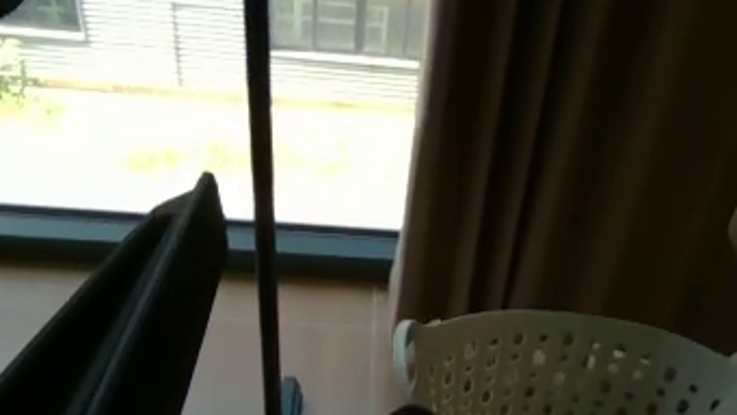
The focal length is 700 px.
Query: closest to cam between the point at (11, 76) and the point at (671, 256)?
Result: The point at (671, 256).
Query: Is the point at (14, 316) at less than 3 meters from the camera?
Result: Yes.
Query: Distance of the point at (441, 1) from the lens?
Result: Roughly 0.98 meters.
Query: Please report the distance between the lens and the point at (139, 78).
Result: Roughly 1.41 meters.
Query: How far does the camera sit from the point at (336, 279)?
Result: Roughly 1.54 meters.
Query: So how far is the point at (441, 1) from the point at (336, 279)?
Result: Roughly 0.74 meters.
